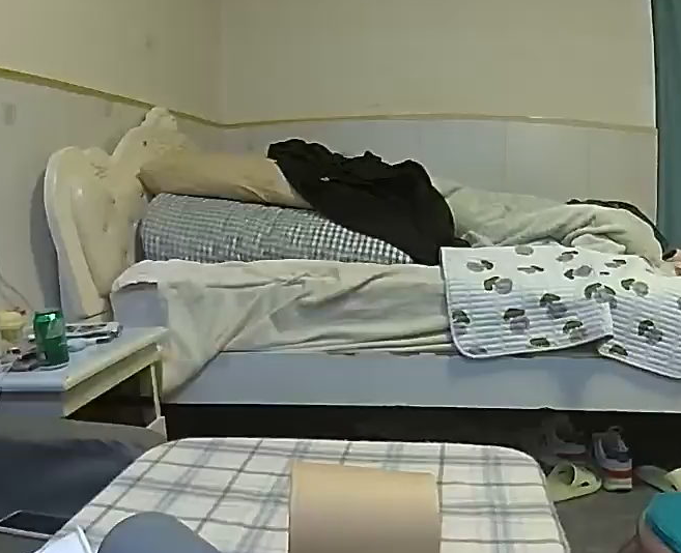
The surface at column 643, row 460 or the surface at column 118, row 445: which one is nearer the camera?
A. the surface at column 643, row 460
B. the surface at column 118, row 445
B. the surface at column 118, row 445
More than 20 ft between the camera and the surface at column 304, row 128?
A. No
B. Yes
A. No
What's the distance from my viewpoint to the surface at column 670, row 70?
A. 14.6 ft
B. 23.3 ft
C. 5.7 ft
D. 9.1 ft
D. 9.1 ft
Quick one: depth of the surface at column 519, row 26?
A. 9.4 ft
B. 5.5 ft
A. 9.4 ft
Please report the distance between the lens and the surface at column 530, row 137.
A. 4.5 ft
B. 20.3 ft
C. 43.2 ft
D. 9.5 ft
D. 9.5 ft
